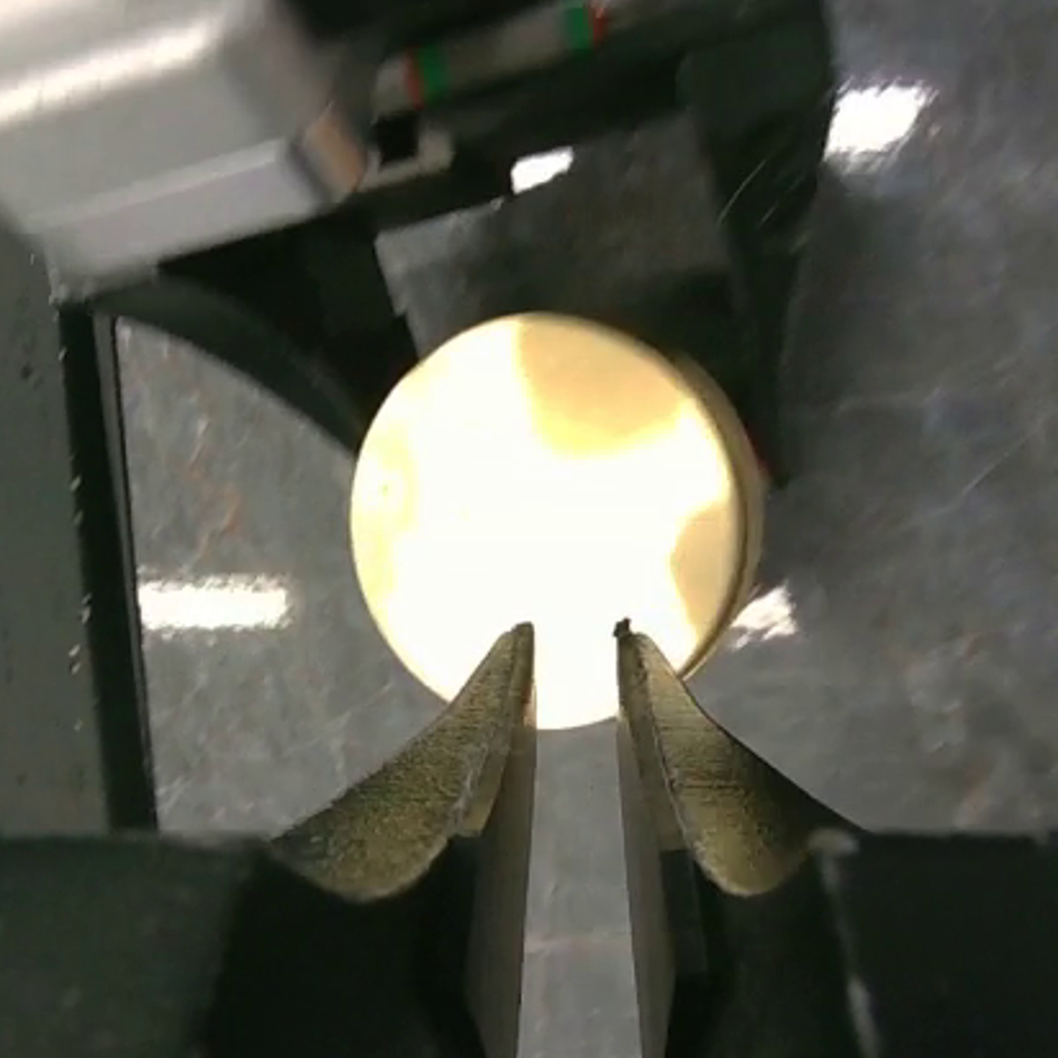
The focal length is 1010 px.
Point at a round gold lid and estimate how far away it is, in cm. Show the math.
Position in the image: (555, 481)
Opposite edges: (361, 461), (749, 581)
Apparent size = sqrt((749 - 361)^2 + (581 - 461)^2) = 406 px
Actual size ≈ 8.2 cm
Depth = focal length * actual size / apparent size = 1010 * 8.2 / 406 = 20.4 cm
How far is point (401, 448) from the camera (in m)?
0.204
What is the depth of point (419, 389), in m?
0.202
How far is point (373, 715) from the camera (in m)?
0.301
